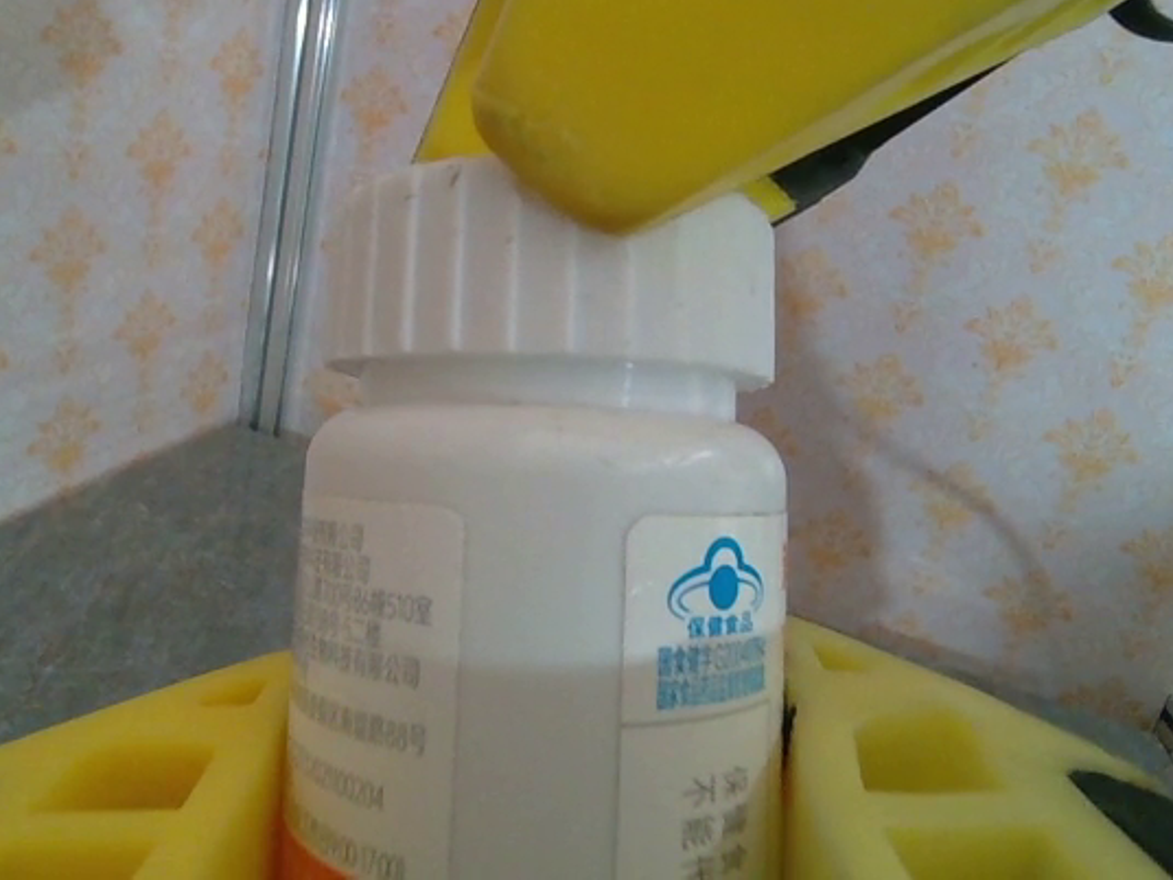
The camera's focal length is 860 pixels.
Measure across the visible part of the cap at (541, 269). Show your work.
True size ≈ 3.8 cm
Opposite edges: (328, 261), (772, 278)
Size in pixels = √((772 − 328)² + (278 − 261)²) = 444 px
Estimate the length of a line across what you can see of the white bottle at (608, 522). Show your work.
True size ≈ 3.9 cm
Opposite edges: (302, 516), (784, 527)
Size in pixels = √((784 − 302)² + (527 − 516)²) = 482 px
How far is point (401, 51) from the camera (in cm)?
66.7
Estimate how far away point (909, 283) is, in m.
0.60
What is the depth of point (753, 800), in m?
0.07
